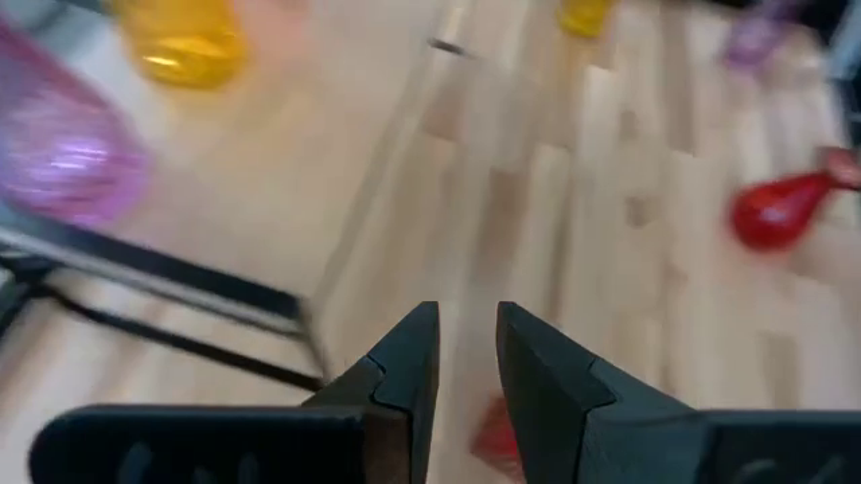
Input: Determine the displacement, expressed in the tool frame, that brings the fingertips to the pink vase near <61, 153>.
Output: 166 millimetres to the left / 30 millimetres up / 86 millimetres forward.
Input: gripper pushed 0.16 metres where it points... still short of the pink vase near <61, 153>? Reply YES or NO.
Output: NO.
